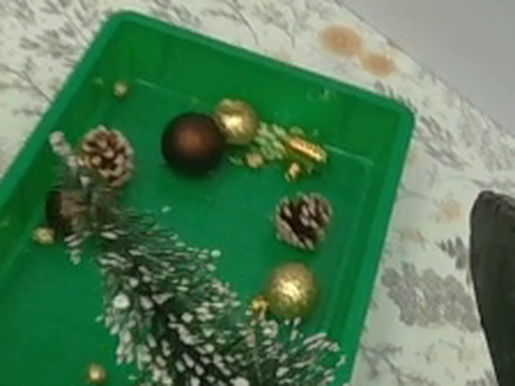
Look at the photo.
- If the brown ball at pixel (194, 145) were packed so it is in the same image column as the small gold ball at pixel (290, 290), would that mean pushing it left?
- no
- To slide the brown ball at pixel (194, 145) horizontally in the image until it touches the small gold ball at pixel (290, 290), which way does the brown ball at pixel (194, 145) move, left or right?
- right
